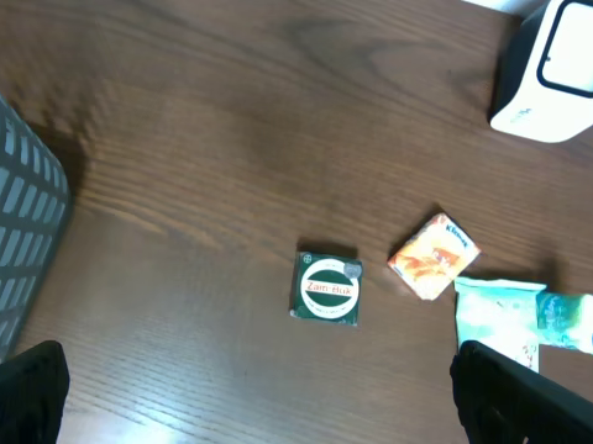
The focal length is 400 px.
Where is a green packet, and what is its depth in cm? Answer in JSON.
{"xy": [567, 320], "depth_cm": 35.7}
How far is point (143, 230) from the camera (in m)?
0.41
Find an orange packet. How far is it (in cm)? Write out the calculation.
Location: (439, 253)
Endpoints: (408, 283), (461, 230)
Span in pixels = √((461 - 408)² + (283 - 230)²) = 75 px
True span ≈ 7.4 cm
Depth = focal length × true span / span in pixels = 400 × 7.4 / 75 = 39.5 cm
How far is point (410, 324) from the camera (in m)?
0.41
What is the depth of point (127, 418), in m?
0.38
